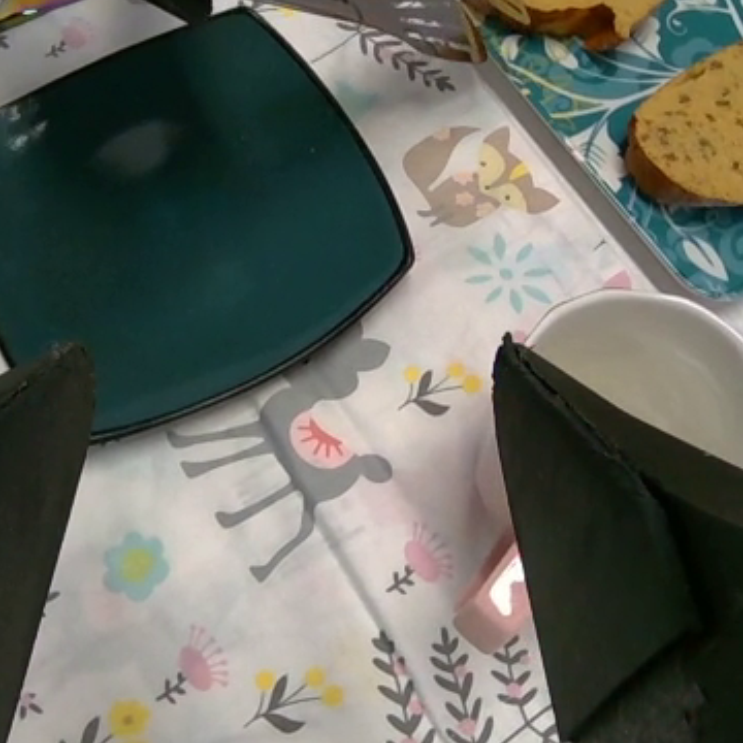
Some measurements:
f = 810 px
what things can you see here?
there's a dark teal plate, a pink and white cup, and a patterned tray with slices of bread, all on a tablecloth with animals and flowers.
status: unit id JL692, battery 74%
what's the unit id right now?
the unit id is JL692.
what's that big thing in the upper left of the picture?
it's a dark teal square plate with nothing on it.
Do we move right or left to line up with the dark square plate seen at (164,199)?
left
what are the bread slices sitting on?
a teal floral tray
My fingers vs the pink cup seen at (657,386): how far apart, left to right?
right 109mm
